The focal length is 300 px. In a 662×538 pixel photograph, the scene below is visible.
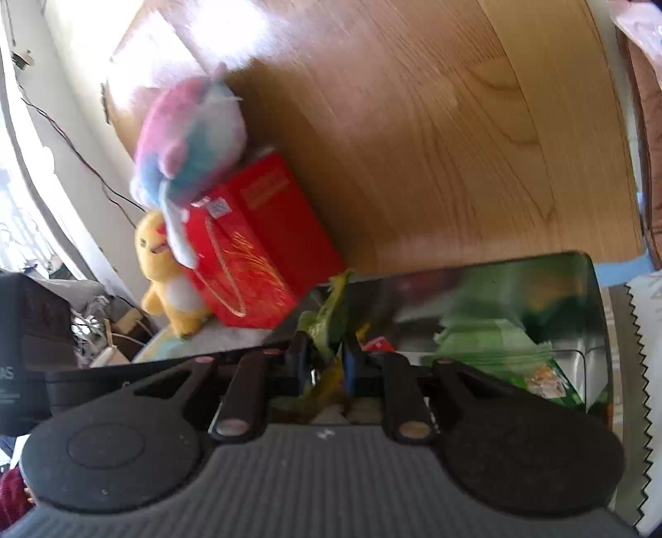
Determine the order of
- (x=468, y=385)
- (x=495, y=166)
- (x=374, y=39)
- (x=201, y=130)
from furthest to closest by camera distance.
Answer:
(x=201, y=130) > (x=495, y=166) > (x=374, y=39) > (x=468, y=385)

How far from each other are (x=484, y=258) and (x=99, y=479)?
0.360m

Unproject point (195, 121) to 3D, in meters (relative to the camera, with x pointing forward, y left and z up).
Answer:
(0.266, 0.126, 0.143)

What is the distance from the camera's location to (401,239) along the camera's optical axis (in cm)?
35.3

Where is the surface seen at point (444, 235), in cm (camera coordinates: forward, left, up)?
(32.2, -13.5, 3.3)

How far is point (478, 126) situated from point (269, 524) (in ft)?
0.942

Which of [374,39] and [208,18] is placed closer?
[374,39]

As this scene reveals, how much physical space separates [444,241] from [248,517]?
335 millimetres

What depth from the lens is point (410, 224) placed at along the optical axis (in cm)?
33.4

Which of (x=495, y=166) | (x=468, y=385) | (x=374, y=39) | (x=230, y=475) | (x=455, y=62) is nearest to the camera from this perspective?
(x=230, y=475)

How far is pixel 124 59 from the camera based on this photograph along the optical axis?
0.382 meters

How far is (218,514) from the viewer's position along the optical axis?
0.033 metres

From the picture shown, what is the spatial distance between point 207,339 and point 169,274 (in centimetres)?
12.4

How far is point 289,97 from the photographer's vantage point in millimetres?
303

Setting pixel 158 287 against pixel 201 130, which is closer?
pixel 201 130

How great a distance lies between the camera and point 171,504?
3.4 centimetres

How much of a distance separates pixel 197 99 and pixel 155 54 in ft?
0.735

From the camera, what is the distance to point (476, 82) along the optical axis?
7.73 inches

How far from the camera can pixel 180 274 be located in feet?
1.544

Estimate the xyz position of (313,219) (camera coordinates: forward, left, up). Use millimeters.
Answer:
(376, 11, 56)

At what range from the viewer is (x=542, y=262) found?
139 millimetres

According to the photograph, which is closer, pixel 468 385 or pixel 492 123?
pixel 468 385

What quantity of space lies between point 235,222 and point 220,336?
0.713 ft
